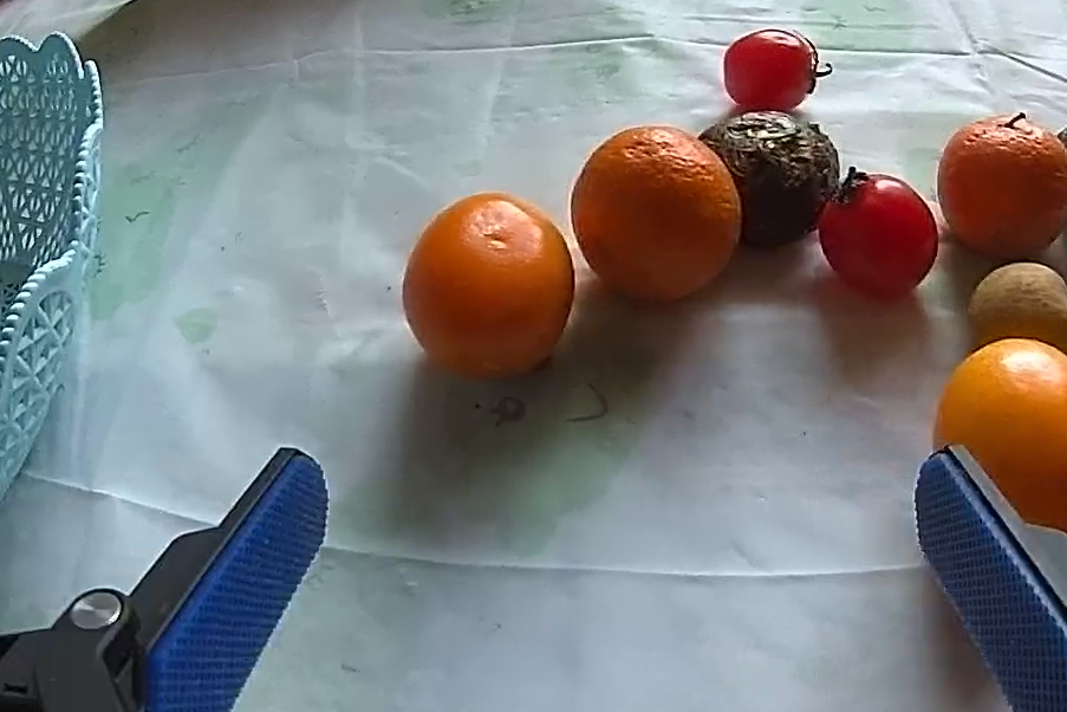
**Question:** Which way should a wrist camera swing, right or left, to re-center its view from the small orange fruit at 488,284 to the red tomato at 874,226?
**Answer:** Right

**Question:** If I drag the red tomato at 874,226 straight toward the small orange fruit at 488,284, which way does it move in the image, left or right?
**Answer:** Left

